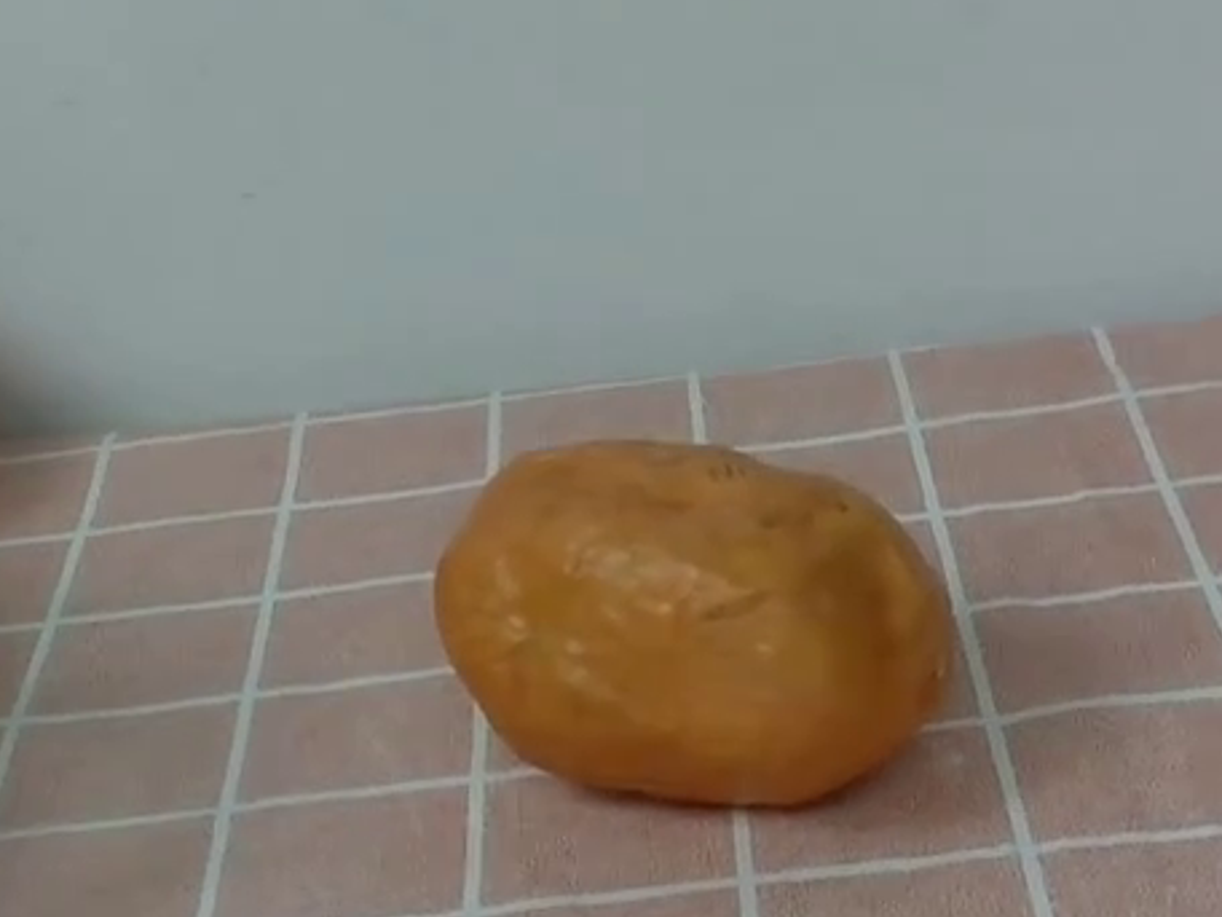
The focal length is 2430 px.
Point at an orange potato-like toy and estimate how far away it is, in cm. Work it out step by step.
Location: (692, 620)
Edges: (434, 596), (953, 654)
Size in the image = √((953 − 434)² + (654 − 596)²) = 522 px
Physical size ≈ 9.4 cm
Distance from the camera = focal length × physical size / size in the image = 2430 × 9.4 / 522 = 43.8 cm
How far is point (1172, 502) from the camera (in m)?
0.506
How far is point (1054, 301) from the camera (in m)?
0.583
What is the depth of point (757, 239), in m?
0.577
